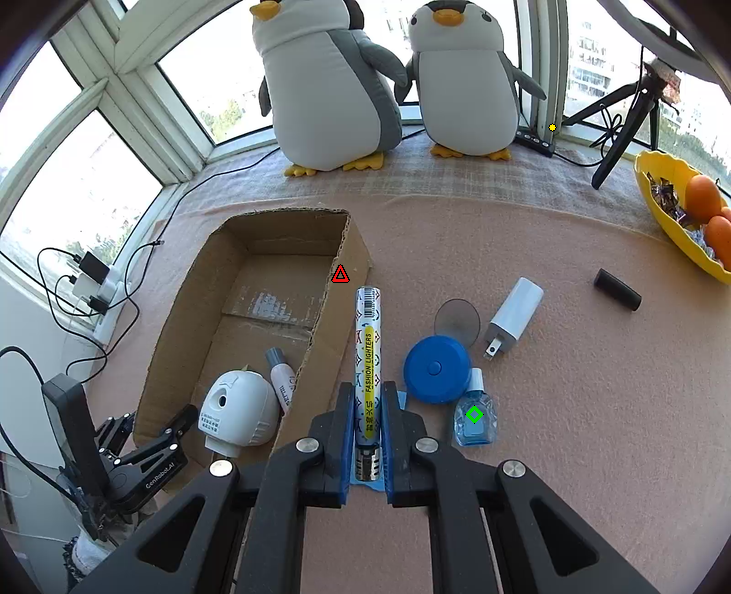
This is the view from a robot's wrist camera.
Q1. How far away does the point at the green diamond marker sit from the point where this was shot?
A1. The depth is 6.8 inches.

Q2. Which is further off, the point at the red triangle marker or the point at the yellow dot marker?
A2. The point at the yellow dot marker is the farther one.

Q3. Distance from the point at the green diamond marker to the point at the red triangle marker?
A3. 5.3 inches

